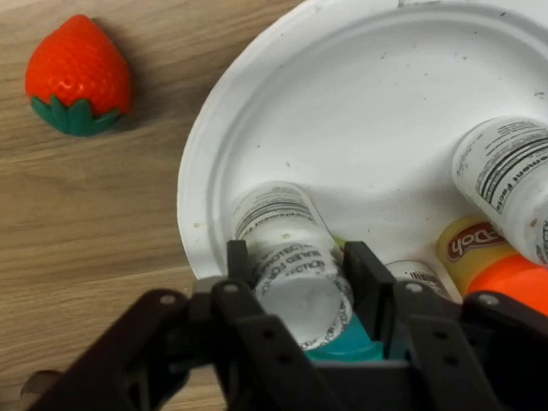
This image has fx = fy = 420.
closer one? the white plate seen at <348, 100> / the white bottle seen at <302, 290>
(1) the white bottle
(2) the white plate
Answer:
1
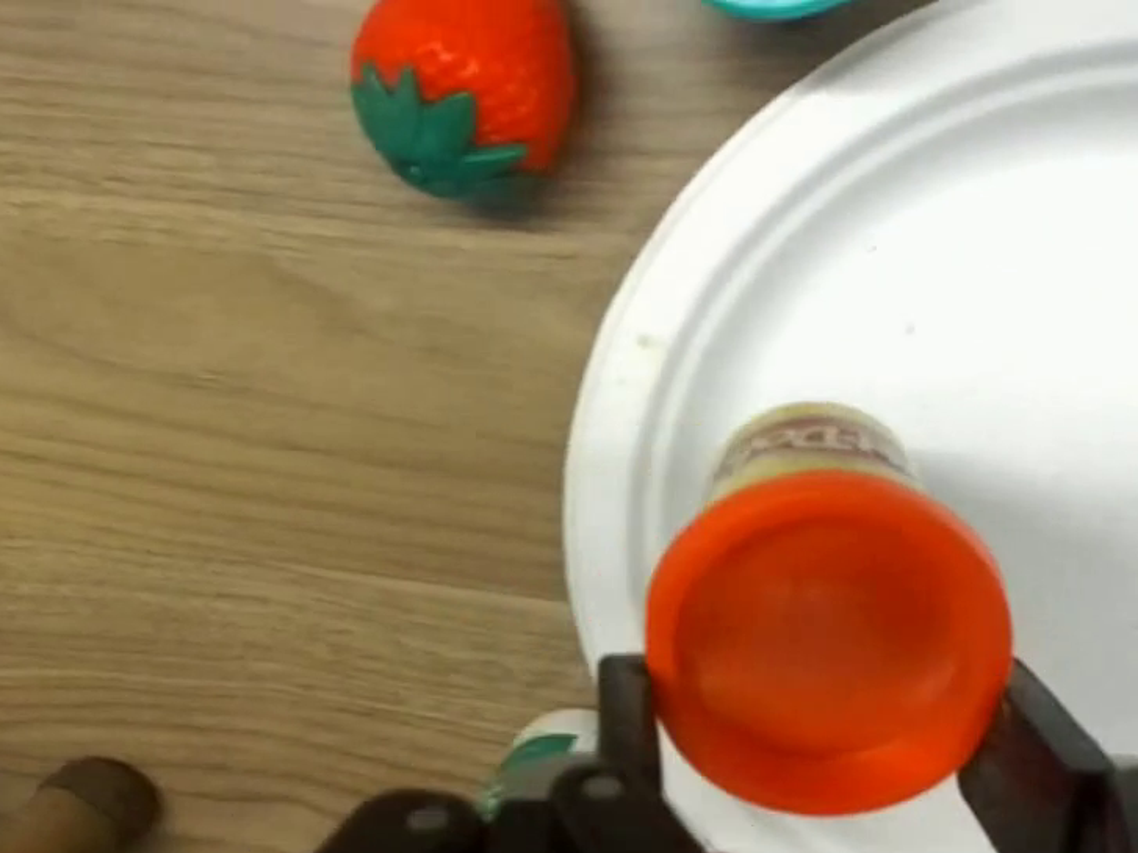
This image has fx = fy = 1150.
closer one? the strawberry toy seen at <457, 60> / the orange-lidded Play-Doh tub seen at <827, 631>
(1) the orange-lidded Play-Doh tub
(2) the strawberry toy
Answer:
1
